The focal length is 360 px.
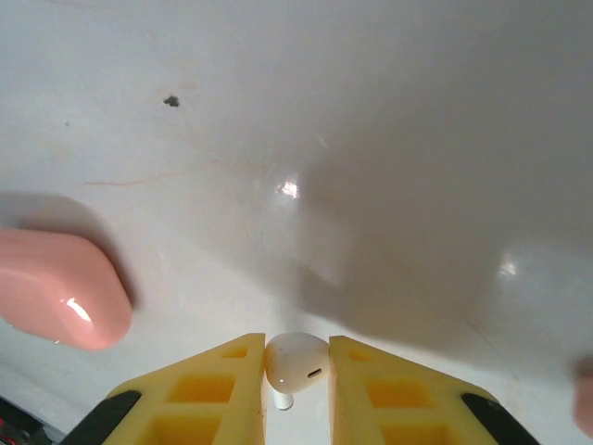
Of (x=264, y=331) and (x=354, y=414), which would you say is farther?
(x=264, y=331)

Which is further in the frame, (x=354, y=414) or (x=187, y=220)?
(x=187, y=220)

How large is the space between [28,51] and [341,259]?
93 mm

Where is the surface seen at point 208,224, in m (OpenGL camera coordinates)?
(-0.023, -0.001, -0.098)

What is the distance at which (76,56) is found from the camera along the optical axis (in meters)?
0.085

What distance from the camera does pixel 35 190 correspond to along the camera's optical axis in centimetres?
12.0

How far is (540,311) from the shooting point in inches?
2.94

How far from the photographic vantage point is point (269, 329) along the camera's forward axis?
0.112 meters

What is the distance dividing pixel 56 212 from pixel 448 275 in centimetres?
12.4

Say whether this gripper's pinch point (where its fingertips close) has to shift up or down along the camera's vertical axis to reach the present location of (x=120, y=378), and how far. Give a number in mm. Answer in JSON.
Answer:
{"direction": "down", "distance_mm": 44}

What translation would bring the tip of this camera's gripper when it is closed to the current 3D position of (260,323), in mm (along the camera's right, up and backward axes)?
(-12, 3, -18)

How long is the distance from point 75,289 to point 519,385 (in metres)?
0.126

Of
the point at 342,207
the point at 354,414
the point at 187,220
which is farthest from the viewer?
the point at 187,220

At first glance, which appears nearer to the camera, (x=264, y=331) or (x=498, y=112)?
(x=498, y=112)

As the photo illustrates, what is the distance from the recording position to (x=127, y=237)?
0.376 ft

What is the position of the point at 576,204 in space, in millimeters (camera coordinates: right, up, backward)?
(49, 3, -62)

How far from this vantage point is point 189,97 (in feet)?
0.261

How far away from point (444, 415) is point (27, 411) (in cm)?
35.1

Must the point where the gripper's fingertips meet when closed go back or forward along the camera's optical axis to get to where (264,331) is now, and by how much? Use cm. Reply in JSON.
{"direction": "forward", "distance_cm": 1.9}

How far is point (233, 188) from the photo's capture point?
0.088 m

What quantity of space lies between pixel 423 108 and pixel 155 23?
0.184 feet

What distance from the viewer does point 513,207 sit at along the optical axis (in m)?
0.066

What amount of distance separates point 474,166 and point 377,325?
0.048 m

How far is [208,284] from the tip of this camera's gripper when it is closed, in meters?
0.036

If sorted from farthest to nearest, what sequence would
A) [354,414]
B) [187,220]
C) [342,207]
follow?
[187,220], [342,207], [354,414]

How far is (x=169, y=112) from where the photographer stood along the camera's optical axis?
84 mm

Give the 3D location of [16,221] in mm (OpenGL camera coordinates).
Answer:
(-105, 0, -136)
